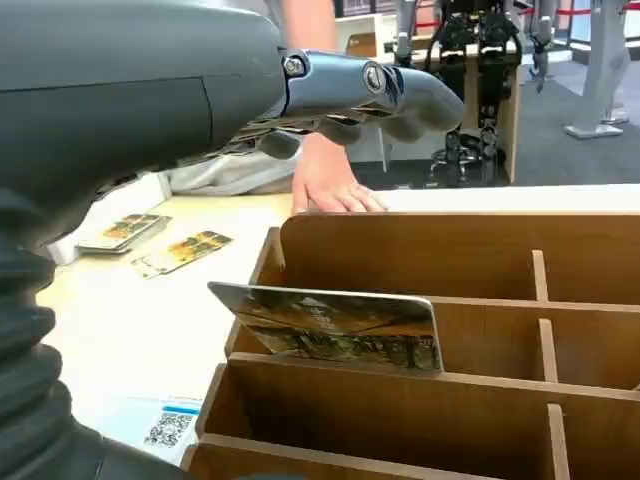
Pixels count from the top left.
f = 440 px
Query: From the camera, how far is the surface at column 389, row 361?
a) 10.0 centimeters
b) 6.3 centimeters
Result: a
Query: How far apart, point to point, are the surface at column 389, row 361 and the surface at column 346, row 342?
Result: 1.2 centimeters
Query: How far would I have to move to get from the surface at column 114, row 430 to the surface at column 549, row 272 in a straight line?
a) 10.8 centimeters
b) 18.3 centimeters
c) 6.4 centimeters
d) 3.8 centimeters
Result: b
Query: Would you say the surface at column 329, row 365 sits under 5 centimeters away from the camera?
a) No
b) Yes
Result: a
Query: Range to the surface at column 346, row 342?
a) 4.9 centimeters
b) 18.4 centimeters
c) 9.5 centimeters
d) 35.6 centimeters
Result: c
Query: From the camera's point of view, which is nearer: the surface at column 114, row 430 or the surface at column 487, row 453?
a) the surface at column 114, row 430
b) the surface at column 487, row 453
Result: b
